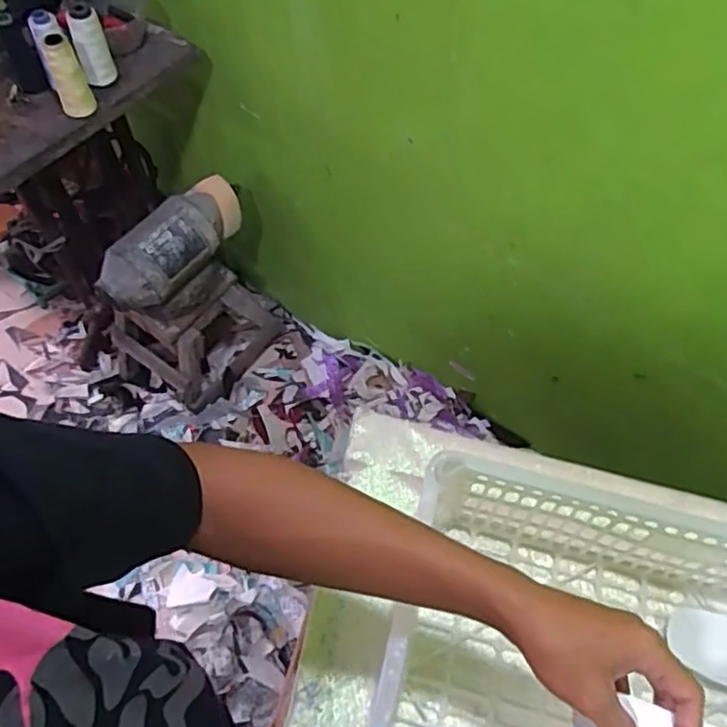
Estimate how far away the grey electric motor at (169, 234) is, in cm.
115.2
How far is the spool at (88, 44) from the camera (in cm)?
94.3
